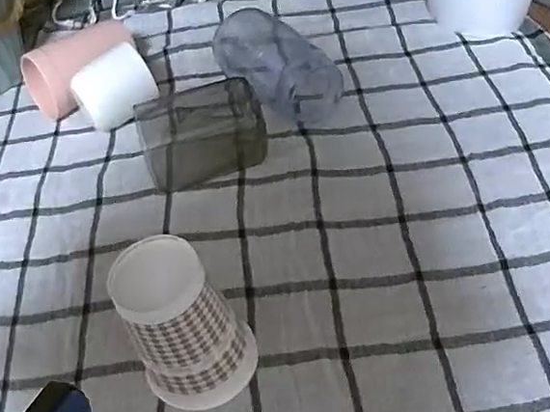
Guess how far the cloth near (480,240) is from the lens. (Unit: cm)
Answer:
roughly 41 cm
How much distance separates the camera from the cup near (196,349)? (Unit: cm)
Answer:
roughly 31 cm
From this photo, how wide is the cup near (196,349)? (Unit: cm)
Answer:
roughly 5 cm
